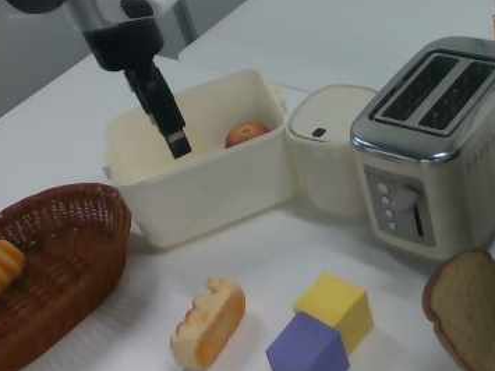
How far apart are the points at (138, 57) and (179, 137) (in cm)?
9.8
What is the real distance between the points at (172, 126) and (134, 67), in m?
0.07
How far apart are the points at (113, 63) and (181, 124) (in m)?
0.10
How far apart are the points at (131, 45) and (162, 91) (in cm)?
5.7
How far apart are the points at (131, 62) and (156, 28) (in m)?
0.05
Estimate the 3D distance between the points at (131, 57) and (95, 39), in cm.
4.1
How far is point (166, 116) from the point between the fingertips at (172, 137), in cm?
4.4
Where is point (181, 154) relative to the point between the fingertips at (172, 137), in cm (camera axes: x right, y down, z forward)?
1.9, 1.5, -5.0
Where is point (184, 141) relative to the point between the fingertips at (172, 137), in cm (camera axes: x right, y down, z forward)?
2.3, 0.1, -5.6
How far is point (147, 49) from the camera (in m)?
0.88
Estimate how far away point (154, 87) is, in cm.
86.4
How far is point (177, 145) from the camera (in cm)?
91.2
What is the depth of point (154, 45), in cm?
88.6
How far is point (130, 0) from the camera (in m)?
0.82
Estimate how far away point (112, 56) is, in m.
0.87
